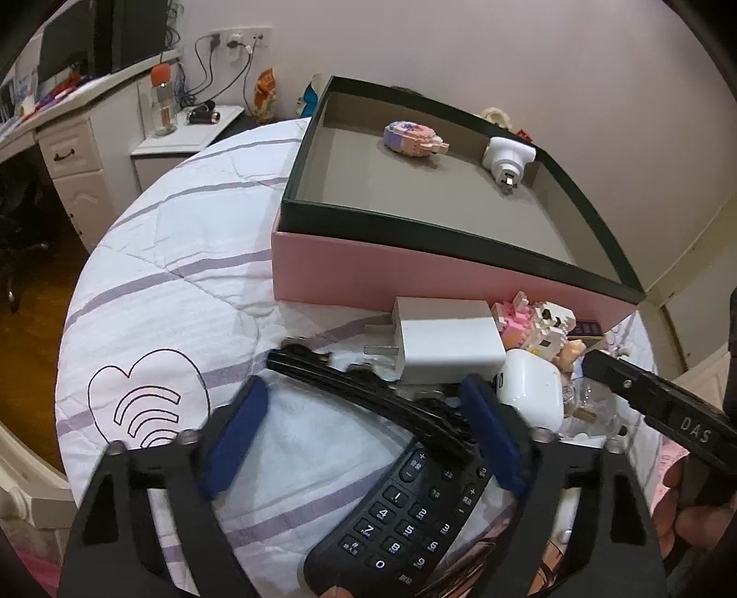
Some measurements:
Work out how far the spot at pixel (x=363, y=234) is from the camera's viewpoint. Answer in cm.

10.7 centimetres.

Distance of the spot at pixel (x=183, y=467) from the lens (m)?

0.054 metres.

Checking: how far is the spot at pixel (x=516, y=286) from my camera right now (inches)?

5.2 inches.

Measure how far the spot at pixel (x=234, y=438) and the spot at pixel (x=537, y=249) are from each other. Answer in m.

0.266 metres.

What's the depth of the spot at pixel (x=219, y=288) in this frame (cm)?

13.0 centimetres.

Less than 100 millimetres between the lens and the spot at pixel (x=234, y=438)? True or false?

True.

